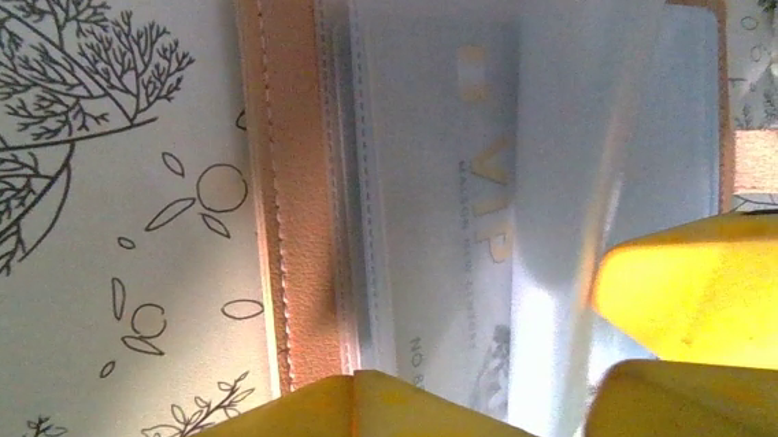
**Could you tell me the side and height adjustment to line the gripper up with the card holder @ (286,148)?
A: left by 0.5 in, up by 1.5 in B: left by 0.5 in, down by 1.5 in**
A

**lateral delta fingertips to the pale credit card @ (449,167)**
right by 0.8 in

**up or down in the picture so the gripper points at the pale credit card @ (449,167)
A: down B: up**
B

